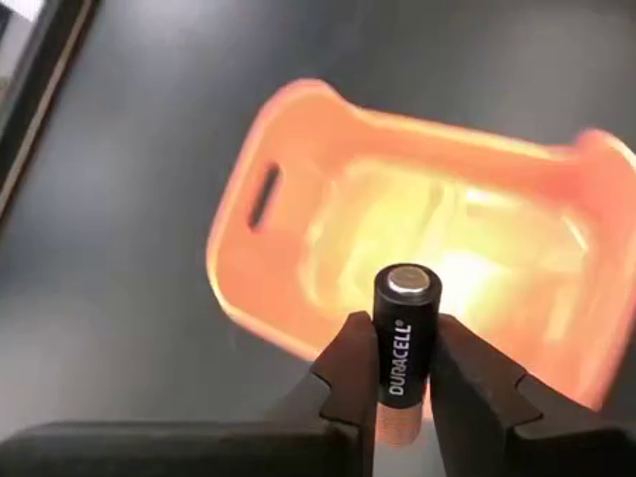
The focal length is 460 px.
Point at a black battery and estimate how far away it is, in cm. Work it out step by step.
Pixel: (404, 346)
Edges: (402, 409), (409, 265)
Span in the image = sqrt((409 - 402)^2 + (409 - 265)^2) = 144 px
Physical span: about 3.2 cm
Distance = focal length * physical span / span in the image = 460 * 3.2 / 144 = 10.2 cm
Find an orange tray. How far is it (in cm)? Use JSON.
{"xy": [468, 240], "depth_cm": 22.5}
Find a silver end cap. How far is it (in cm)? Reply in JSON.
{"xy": [408, 287], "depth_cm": 9.2}
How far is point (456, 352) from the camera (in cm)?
8.2
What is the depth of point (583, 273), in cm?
19.6
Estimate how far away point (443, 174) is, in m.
0.236
